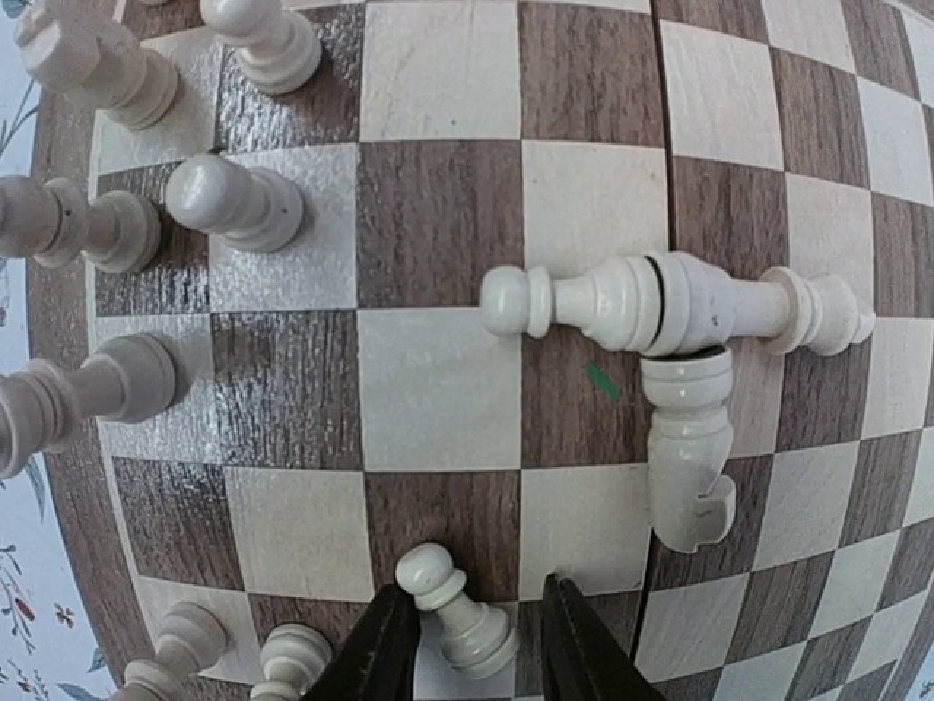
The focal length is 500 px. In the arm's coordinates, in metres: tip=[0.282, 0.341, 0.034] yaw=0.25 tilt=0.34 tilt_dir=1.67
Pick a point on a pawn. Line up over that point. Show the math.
Pawn: pixel (456, 615)
Where the gripper would land: (475, 602)
Offset right in the picture ~ -0.004 m
Offset up in the picture ~ -0.001 m
Picture right, in the arm's axes = (cos(yaw), sin(yaw)) = (cos(0.25), sin(0.25)) = (0.969, 0.247)
Picture up, in the arm's axes = (-sin(yaw), cos(yaw)) = (-0.247, 0.969)
Move = offset right * picture right + offset up * picture up = -0.004 * (0.969, 0.247) + (-0.001) * (-0.247, 0.969) = (-0.004, -0.002) m
New position = tip + move = (0.282, 0.341) + (-0.004, -0.002) = (0.278, 0.339) m
Length of the move = sqrt((-0.004)**2 + (-0.002)**2) = 0.004 m
Lined up before the move (within 0.02 m)? 0.004 < 0.02, so yes
